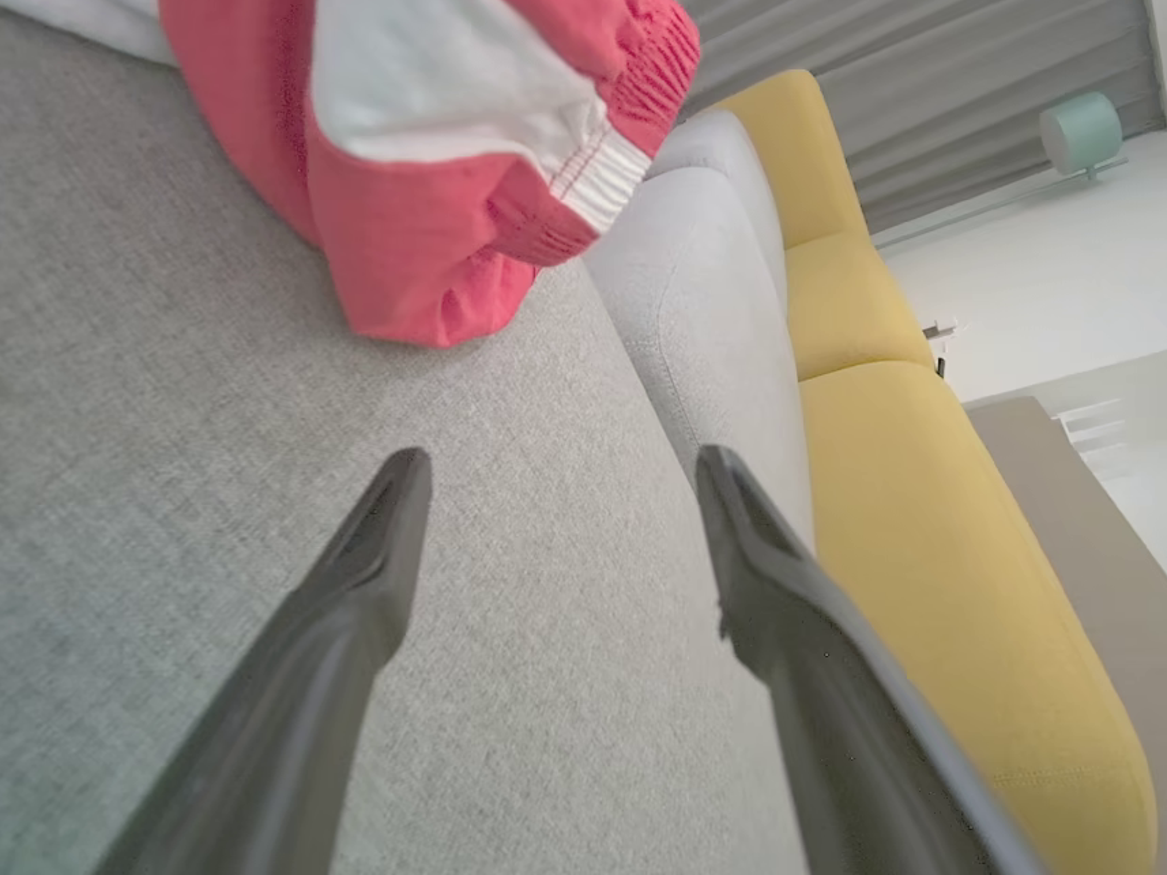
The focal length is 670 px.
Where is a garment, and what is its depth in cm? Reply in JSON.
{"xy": [433, 42], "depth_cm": 9.4}
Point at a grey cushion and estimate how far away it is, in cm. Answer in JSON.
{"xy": [46, 414], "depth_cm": 11.4}
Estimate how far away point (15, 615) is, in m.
0.103
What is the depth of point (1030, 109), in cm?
310.3
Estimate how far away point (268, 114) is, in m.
0.144
